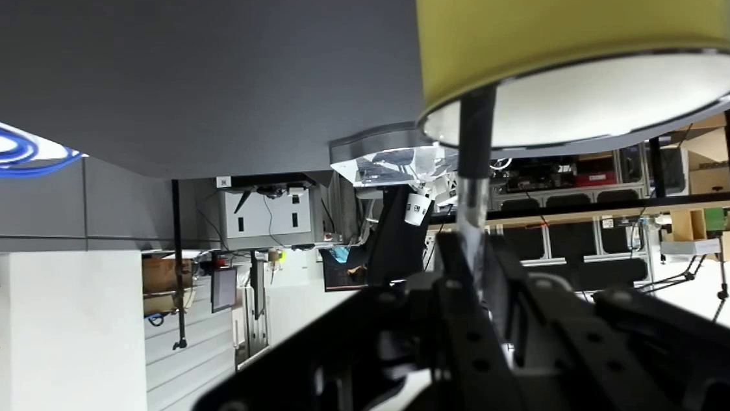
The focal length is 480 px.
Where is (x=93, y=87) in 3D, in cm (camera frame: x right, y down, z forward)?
(-18.5, -8.0, 33.5)

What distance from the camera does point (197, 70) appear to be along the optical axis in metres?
0.315

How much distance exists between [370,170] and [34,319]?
6.084 feet

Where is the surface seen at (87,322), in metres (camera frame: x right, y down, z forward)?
(-1.220, 0.515, 2.151)

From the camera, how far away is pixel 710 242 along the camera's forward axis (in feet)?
6.773

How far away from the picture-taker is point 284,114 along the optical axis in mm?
426

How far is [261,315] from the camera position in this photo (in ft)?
14.545

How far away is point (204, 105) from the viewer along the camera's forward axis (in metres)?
0.389

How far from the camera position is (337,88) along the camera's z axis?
36.5 cm

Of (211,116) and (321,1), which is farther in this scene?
(211,116)

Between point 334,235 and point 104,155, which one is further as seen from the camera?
point 334,235

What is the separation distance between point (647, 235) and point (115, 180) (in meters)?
3.001

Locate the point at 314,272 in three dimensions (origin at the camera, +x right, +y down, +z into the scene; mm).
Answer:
(-508, 675, 4794)

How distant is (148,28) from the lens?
25.4 cm

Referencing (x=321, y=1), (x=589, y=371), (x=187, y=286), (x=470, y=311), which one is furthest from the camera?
(x=187, y=286)

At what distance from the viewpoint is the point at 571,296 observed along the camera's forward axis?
122 millimetres

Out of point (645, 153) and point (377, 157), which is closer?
point (377, 157)

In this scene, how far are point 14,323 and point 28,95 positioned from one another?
73.20 inches

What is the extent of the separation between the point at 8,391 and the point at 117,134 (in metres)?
1.808

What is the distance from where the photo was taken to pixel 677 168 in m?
3.175

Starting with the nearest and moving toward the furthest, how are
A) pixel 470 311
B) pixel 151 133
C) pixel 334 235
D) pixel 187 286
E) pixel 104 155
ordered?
pixel 470 311 → pixel 151 133 → pixel 104 155 → pixel 187 286 → pixel 334 235

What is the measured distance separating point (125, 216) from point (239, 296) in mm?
1854

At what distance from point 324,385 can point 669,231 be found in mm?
2671
